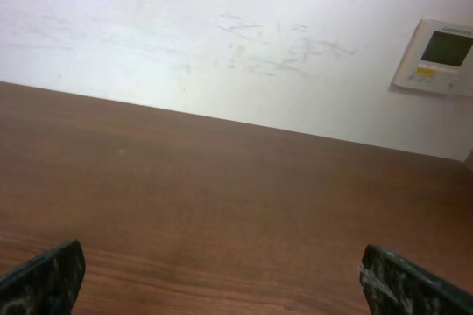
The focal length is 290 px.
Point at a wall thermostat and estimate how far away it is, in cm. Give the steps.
Location: (444, 55)
Edge pixels: (447, 93), (459, 26)
Span in the image = √((459 - 447)² + (93 - 26)²) = 68 px
True span ≈ 12.5 cm
Depth = focal length × true span / span in the image = 290 × 12.5 / 68 = 53.3 cm
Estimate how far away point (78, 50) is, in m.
0.566
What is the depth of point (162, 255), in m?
0.294
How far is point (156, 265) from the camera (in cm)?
28.4
